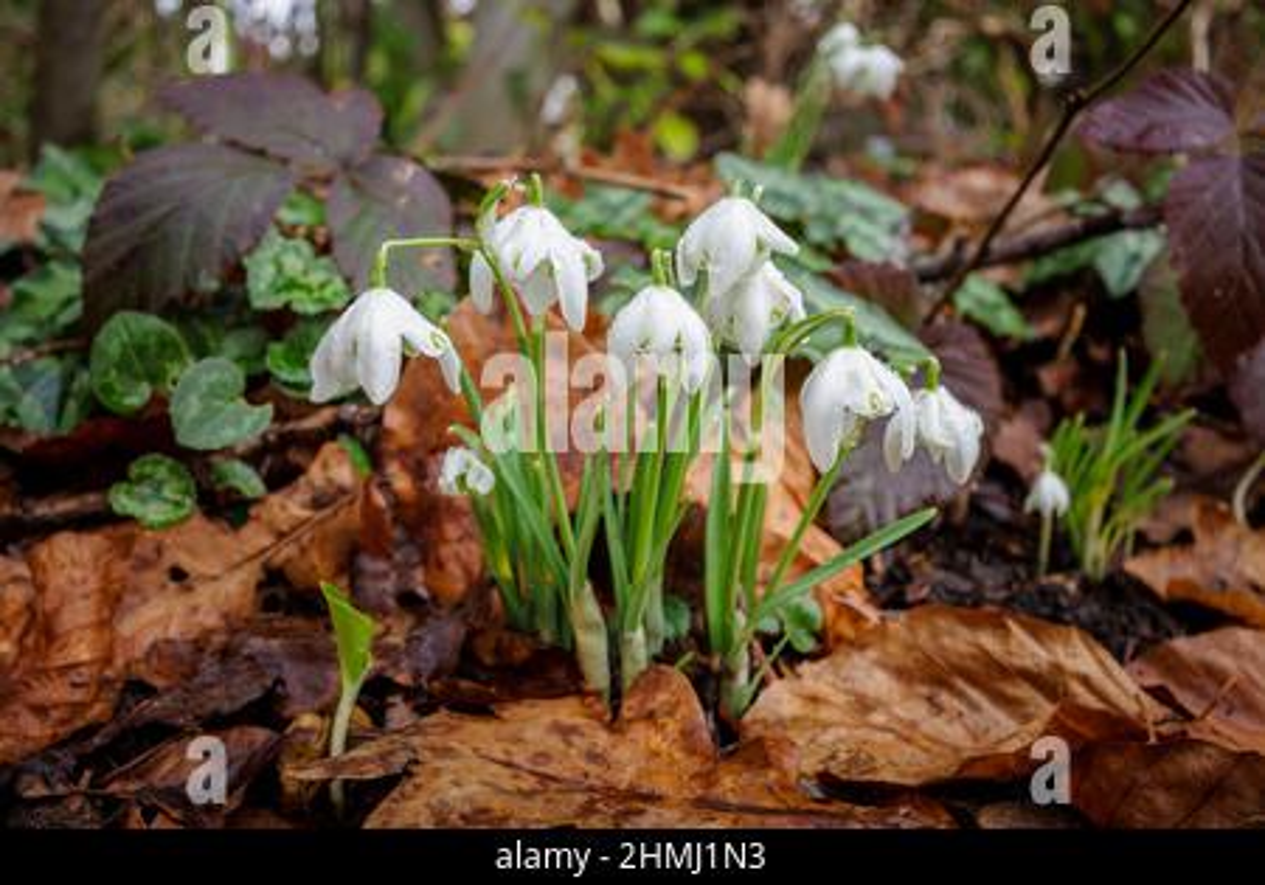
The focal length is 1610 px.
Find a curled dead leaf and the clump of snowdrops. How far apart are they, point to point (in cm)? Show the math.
Curled dead leaf: at (600, 774), depth ~ 39.3 cm
Clump of snowdrops: at (650, 431), depth ~ 40.8 cm
Gap in the image plane ~ 8.5 cm
Depth gap = 40.8 - 39.3 = 1.5 cm
Straight-line distance = sqrt(gap in the image plane**2 + depth gap**2) = sqrt(8.5**2 + 1.5**2) = 8.6 cm
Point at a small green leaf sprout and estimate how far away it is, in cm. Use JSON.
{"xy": [347, 667], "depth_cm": 39.0}
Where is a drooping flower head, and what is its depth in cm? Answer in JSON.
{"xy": [535, 262], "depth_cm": 37.1}
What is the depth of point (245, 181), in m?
0.522
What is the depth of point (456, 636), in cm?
44.2
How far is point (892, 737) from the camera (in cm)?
41.9
